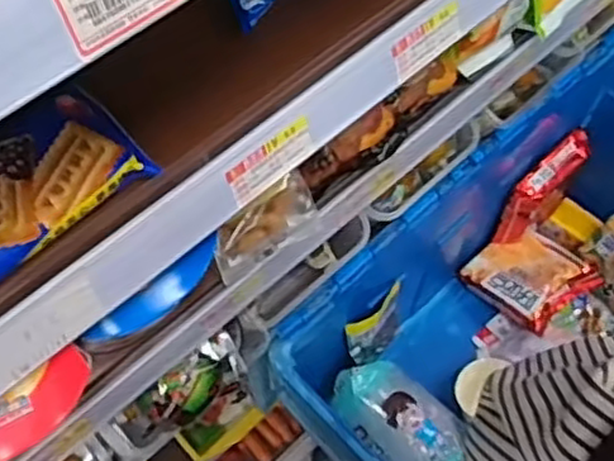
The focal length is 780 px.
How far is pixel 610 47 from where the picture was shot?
0.920m

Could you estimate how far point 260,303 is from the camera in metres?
0.792

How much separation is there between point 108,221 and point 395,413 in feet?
1.794

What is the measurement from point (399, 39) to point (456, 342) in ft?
2.040

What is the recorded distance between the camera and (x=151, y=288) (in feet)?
1.517

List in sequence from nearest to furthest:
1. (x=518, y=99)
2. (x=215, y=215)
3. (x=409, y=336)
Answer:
1. (x=215, y=215)
2. (x=518, y=99)
3. (x=409, y=336)

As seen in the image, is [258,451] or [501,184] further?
[258,451]

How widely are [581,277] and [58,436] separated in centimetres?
71.6

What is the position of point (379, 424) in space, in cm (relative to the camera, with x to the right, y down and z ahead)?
(8.0, 21.7, 87.2)

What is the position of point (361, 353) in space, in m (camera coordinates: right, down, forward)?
(0.066, 0.150, 0.946)

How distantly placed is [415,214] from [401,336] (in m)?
0.306

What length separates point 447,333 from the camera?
41.88 inches

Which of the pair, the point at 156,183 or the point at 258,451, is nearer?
the point at 156,183

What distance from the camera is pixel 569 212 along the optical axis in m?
1.079

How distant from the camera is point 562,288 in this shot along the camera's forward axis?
101.0cm

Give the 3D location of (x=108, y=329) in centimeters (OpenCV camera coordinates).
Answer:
(-11.6, 5.8, 45.2)

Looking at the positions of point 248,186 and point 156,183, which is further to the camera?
point 248,186

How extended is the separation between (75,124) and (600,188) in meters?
0.839

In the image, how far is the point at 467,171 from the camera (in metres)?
0.825

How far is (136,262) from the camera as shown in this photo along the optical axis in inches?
17.19

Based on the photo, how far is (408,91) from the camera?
2.109 ft

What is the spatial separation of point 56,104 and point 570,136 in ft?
2.471

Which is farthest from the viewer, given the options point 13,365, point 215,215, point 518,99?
point 518,99
